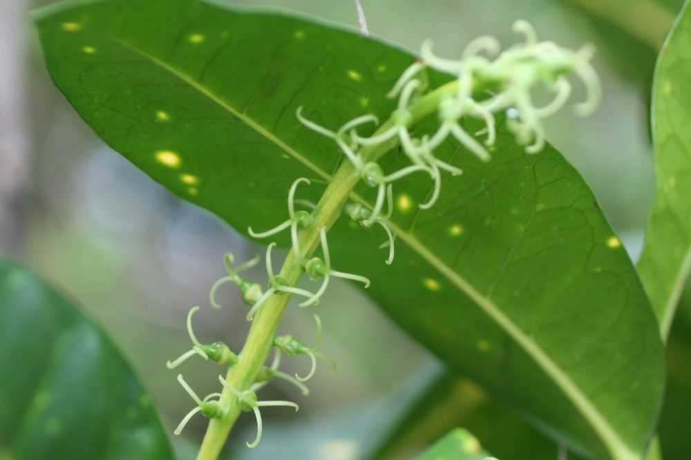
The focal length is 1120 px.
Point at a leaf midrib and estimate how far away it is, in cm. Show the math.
Location: (440, 266)
Opposite edges: (108, 34), (635, 457)
Apparent size = √((635 - 108)² + (457 - 34)²) = 676 px
Real size ≈ 13.3 cm
Distance = focal length · real size / apparent size = 1120 · 13.3 / 676 = 22.0 cm
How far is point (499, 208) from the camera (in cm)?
19.7
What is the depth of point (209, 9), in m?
0.16
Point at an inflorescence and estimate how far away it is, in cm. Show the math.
Location: (450, 107)
Opposite edges: (177, 428), (551, 41)
Apparent size = √((551 - 177)² + (428 - 41)²) = 538 px
Real size ≈ 7.6 cm
Distance = focal length · real size / apparent size = 1120 · 7.6 / 538 = 15.8 cm
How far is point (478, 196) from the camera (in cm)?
19.5
